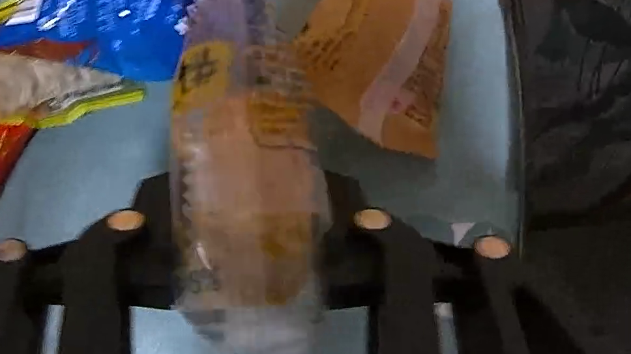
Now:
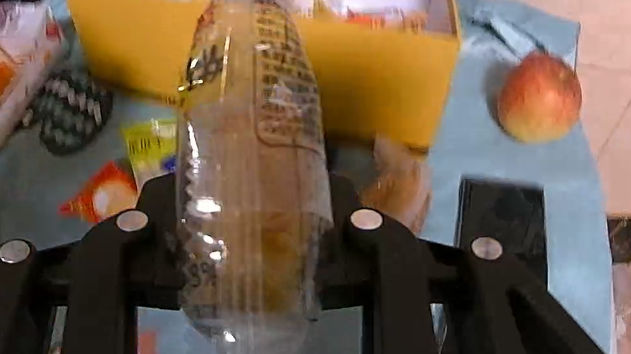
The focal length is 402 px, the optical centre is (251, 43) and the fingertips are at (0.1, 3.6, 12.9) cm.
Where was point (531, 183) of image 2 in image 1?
out of view
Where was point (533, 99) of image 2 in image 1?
out of view
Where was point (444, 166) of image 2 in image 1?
out of view
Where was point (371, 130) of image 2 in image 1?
out of view
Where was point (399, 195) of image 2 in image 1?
out of view
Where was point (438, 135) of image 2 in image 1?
out of view
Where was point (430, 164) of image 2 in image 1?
out of view
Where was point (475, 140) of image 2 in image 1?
out of view
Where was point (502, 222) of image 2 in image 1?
[583, 38]
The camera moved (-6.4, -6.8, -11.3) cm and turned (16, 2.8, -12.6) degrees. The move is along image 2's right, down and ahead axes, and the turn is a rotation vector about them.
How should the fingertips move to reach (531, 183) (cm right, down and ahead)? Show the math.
Same point in image 1: out of view, so can't triangulate
Depth by eye ≈ 25.2 cm
Right of the camera ≈ 22.7 cm
Down from the camera ≈ 11.4 cm
From the fingertips = (right, down, depth) - fingertips = (22.7, 11.4, 25.2) - (0.1, 3.6, 12.9) = (22.6, 7.8, 12.3) cm
Would closing now pinch that exact spot? no
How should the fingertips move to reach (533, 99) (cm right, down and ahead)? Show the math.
Same point in image 1: out of view, so can't triangulate
Depth by eye ≈ 25.8 cm
Right of the camera ≈ 22.4 cm
Down from the camera ≈ 4.4 cm
From the fingertips = (right, down, depth) - fingertips = (22.4, 4.4, 25.8) - (0.1, 3.6, 12.9) = (22.3, 0.8, 12.9) cm
Would closing now pinch that exact spot? no
